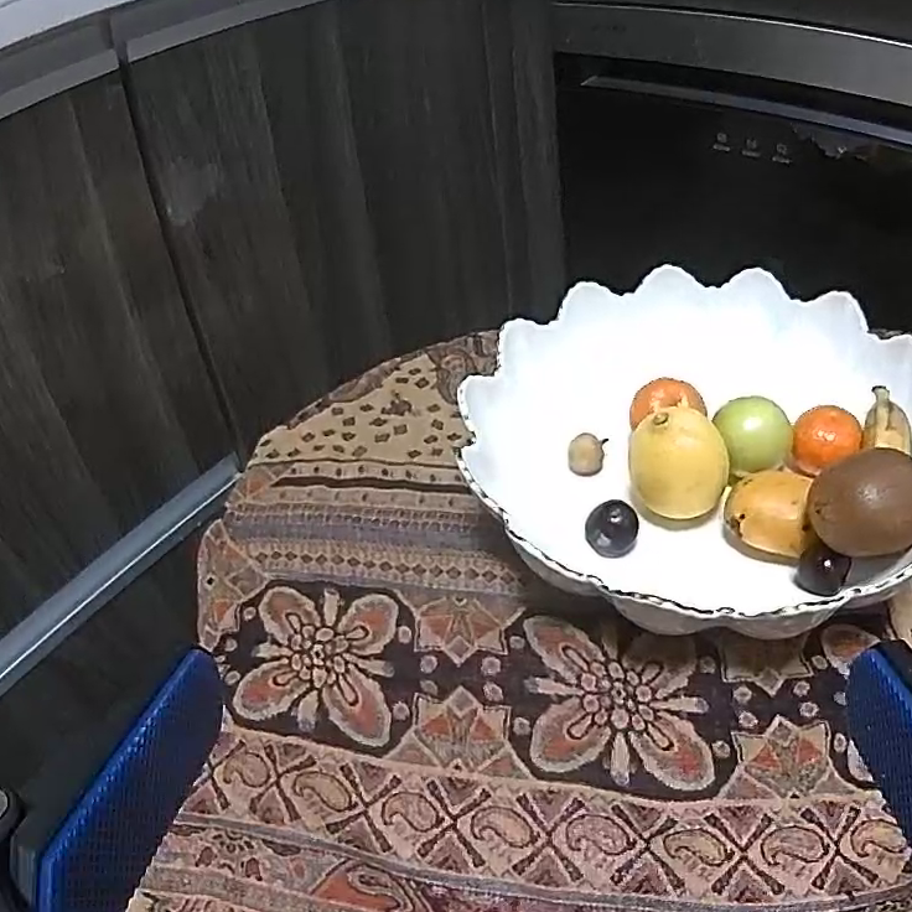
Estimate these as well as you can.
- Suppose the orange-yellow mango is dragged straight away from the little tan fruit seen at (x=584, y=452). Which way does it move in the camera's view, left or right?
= right
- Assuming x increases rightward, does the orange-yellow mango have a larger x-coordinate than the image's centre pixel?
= yes
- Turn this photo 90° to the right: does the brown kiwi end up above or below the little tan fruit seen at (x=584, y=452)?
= below
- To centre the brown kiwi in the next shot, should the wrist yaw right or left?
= right
